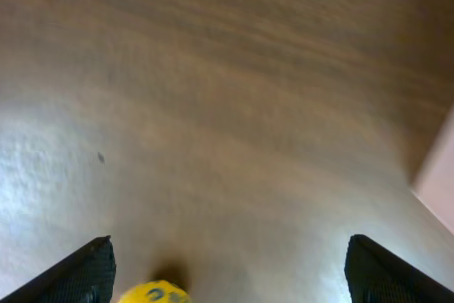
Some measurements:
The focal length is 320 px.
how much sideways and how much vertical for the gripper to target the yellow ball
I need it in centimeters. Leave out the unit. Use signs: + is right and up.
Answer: (-5.7, -14.1)
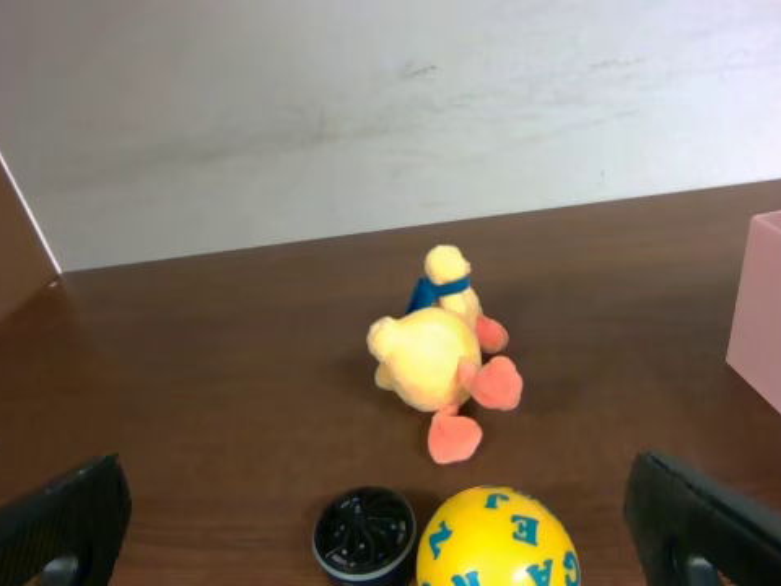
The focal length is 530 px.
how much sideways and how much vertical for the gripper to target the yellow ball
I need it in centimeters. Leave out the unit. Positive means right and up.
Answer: (+4.7, -10.8)
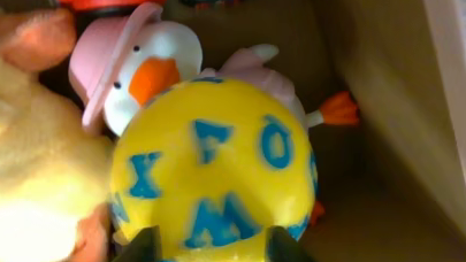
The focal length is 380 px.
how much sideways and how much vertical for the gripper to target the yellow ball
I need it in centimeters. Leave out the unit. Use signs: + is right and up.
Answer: (+0.0, +1.9)
